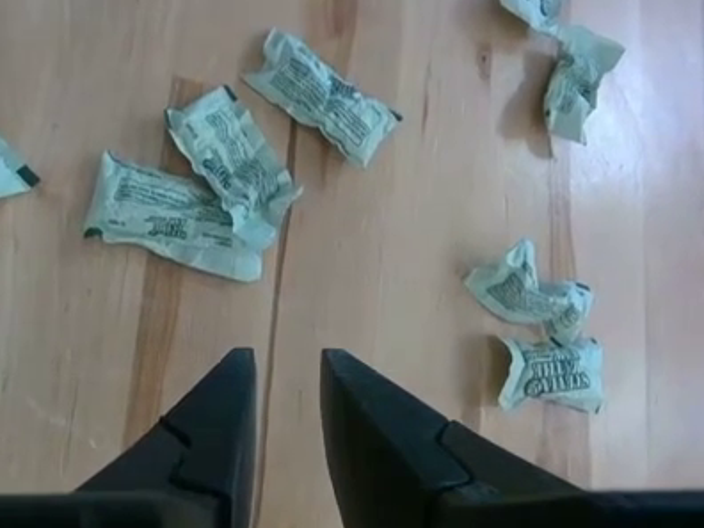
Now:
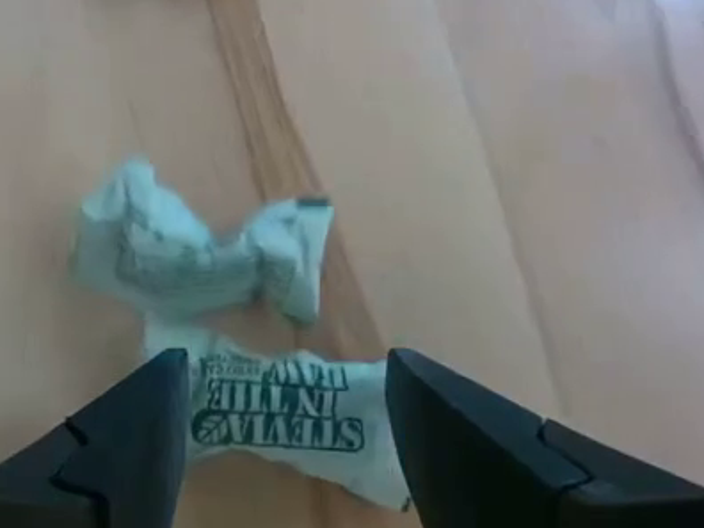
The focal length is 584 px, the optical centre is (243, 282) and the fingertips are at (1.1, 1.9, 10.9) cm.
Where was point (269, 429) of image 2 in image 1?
[558, 383]
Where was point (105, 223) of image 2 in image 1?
[511, 267]
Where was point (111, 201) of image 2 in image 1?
[516, 257]
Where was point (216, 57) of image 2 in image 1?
[546, 189]
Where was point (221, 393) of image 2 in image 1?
[537, 369]
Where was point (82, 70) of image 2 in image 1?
[488, 172]
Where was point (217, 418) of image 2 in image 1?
[536, 382]
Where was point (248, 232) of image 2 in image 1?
[569, 294]
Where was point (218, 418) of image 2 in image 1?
[537, 382]
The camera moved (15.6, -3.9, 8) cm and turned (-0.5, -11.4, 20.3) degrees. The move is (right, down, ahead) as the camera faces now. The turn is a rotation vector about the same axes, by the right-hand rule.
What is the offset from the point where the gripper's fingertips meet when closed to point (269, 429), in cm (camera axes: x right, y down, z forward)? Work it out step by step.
Same point in image 1: (558, 383)
Lens distortion: small
Without the rotation = (558, 383) rotated by (0.5, 11.4, -20.3) degrees = (744, 237)
Shift in x = 744 - 269 = 475 px
Pixels from centre = 744 - 243 = 501 px
Depth = (focal length * move right - pixels from centre * move ahead) / shift = (584 * 15.6 - 501 * 8) / 475 = (9110.4 - 4008) / 475 = 5102.4 / 475 = 10.7 cm
Right of the camera = (x - centre x) * depth / focal length = (269 - 243) * 10.7 / 584 = 0.5 cm
Down from the camera = (y - centre y) * depth / focal length = (429 - 282) * 10.7 / 584 = 2.7 cm
Offset = (right, down, depth) - fingertips = (0.5, 2.7, 10.7) - (1.1, 1.9, 10.9) = (-0.6, 0.8, -0.2) cm
Between the fingers? yes
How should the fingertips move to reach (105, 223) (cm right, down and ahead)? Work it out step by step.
Same point in image 1: (511, 267)
Lens distortion: small
Without the rotation = (511, 267) rotated by (0.5, 11.4, -20.3) degrees = (639, 135)
Shift in x = 639 - 105 = 534 px
Pixels from centre = 639 - 243 = 396 px
Depth = (focal length * move right - pixels from centre * move ahead) / shift = (584 * 15.6 - 396 * 8) / 534 = (9110.4 - 3168) / 534 = 5942.4 / 534 = 11.1 cm
Right of the camera = (x - centre x) * depth / focal length = (105 - 243) * 11.1 / 584 = -2.6 cm
Down from the camera = (y - centre y) * depth / focal length = (223 - 282) * 11.1 / 584 = -1.1 cm
Offset = (right, down, depth) - fingertips = (-2.6, -1.1, 11.1) - (1.1, 1.9, 10.9) = (-3.7, -3.0, 0.2) cm
Between the fingers? no
